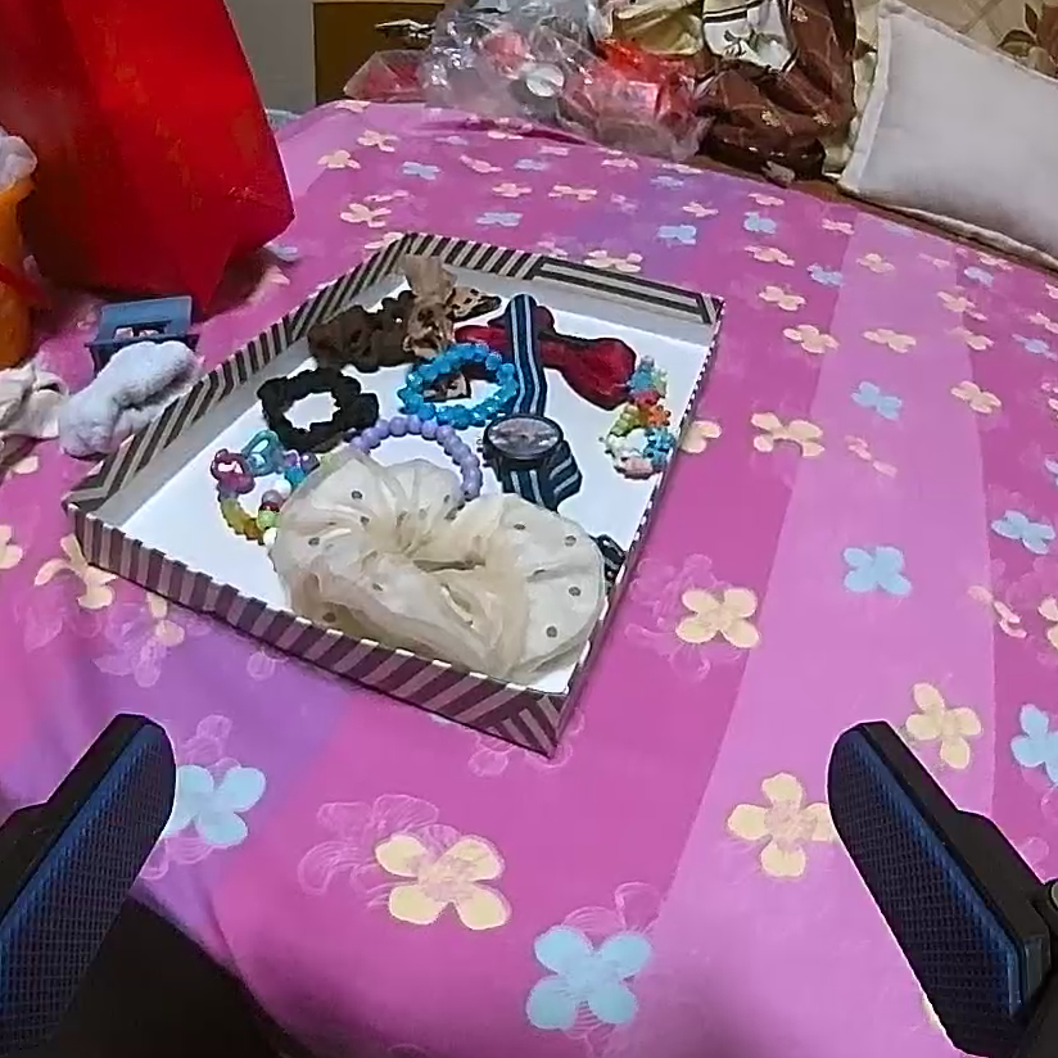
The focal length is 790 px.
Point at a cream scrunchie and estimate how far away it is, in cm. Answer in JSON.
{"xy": [493, 587], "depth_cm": 28.7}
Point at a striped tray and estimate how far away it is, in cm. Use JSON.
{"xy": [500, 709], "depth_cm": 25.5}
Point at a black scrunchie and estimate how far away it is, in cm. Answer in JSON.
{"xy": [357, 408], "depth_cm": 39.6}
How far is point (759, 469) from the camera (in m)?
0.399
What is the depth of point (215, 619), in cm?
30.4
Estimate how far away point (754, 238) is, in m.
0.666
